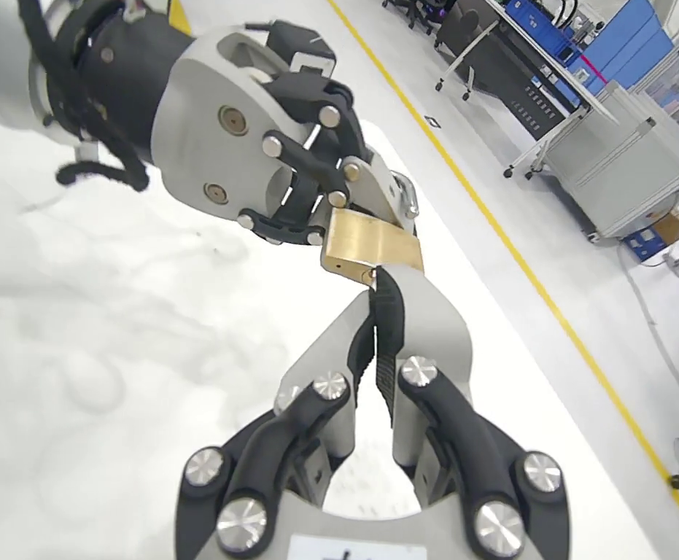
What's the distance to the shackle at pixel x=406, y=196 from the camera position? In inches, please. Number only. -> 6.8
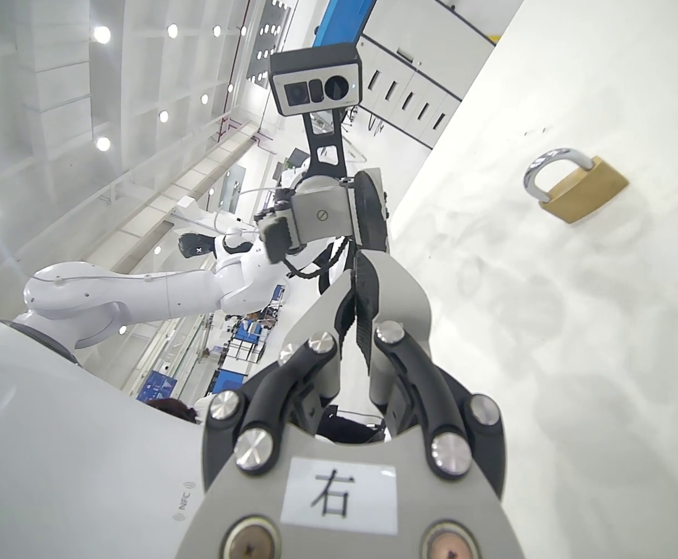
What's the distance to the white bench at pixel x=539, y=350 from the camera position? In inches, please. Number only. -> 7.3
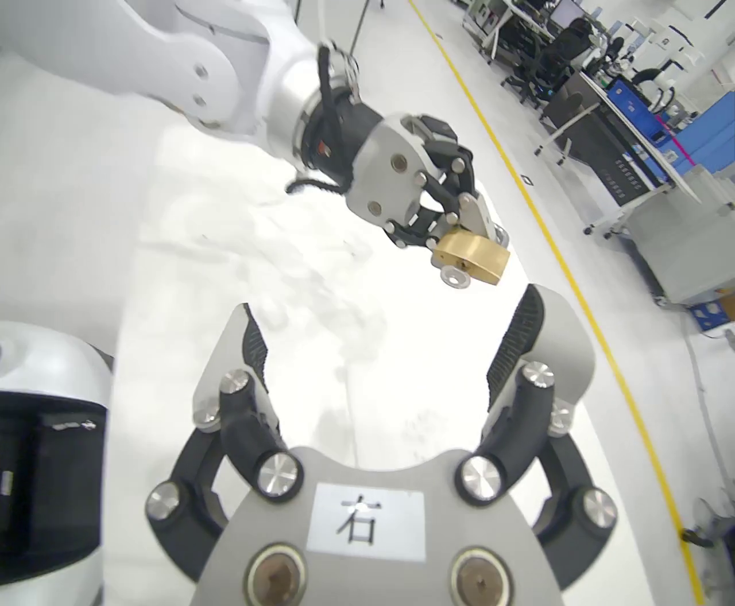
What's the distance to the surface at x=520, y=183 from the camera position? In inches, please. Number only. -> 91.6
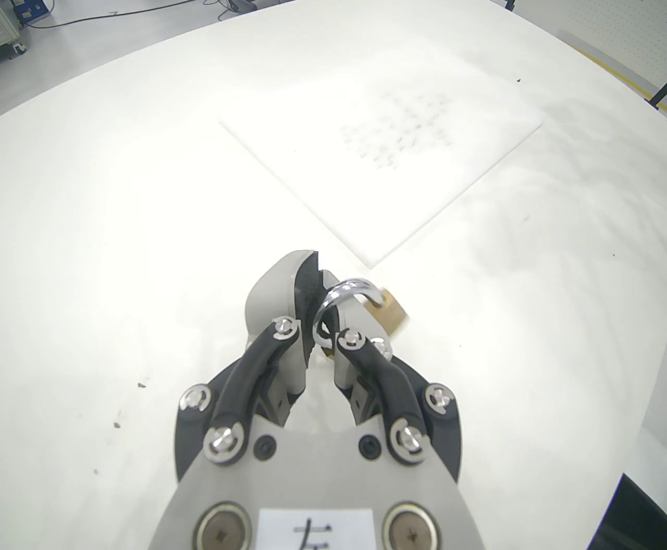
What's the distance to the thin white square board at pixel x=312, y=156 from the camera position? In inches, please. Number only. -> 8.5
